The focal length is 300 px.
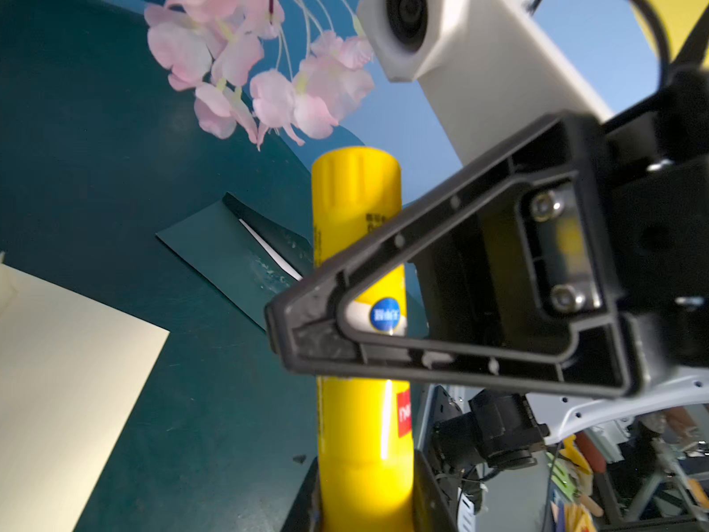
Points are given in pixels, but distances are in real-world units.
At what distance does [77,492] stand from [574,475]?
2.999ft

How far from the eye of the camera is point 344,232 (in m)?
0.080

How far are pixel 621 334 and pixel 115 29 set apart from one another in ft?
1.941

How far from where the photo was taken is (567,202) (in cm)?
7.1

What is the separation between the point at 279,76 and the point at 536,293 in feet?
0.441

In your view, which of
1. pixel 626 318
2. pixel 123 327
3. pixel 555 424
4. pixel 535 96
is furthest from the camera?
pixel 555 424

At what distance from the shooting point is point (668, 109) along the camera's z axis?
7.0 centimetres

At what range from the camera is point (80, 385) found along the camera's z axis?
0.661ft

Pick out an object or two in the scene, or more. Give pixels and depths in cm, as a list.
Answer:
- green envelope (230, 249): 35.3 cm
- glue stick (359, 436): 7.2 cm
- ribbed cap (355, 179): 8.1 cm

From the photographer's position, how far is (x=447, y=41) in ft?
0.327

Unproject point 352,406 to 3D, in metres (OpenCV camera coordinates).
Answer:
(0.000, 0.033, 0.073)

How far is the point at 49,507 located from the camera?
6.47 inches

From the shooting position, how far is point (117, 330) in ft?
0.769

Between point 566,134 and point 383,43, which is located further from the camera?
point 383,43

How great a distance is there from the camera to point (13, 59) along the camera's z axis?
0.300 m

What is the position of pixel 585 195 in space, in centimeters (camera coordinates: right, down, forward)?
(5.5, -1.6, 7.0)

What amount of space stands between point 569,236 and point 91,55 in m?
0.506

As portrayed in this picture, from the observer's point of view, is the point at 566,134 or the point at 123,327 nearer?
the point at 566,134
